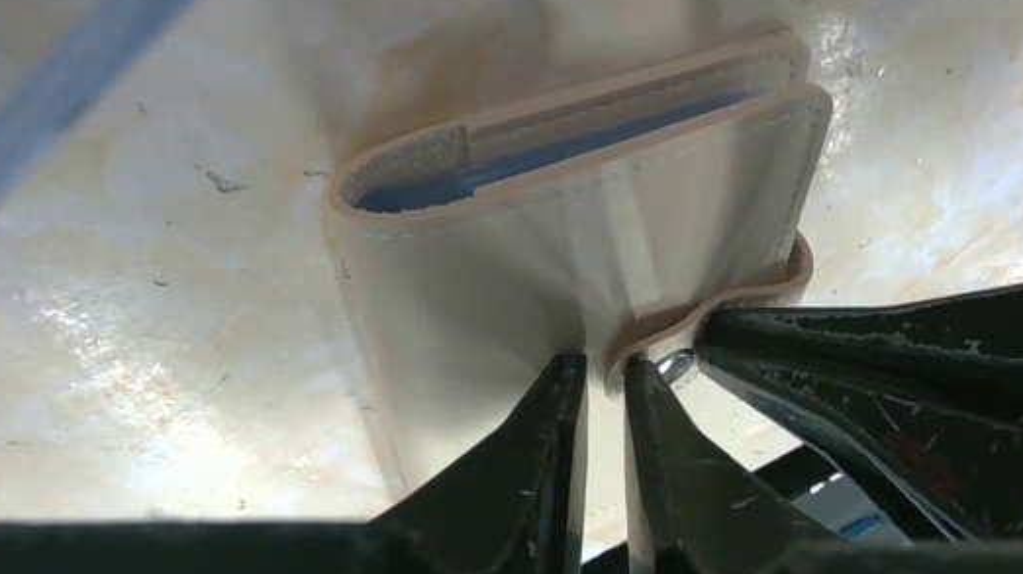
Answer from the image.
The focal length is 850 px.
length of the card holder near (547, 228) - 80 millimetres
distance camera to the card holder near (547, 228) - 120 millimetres
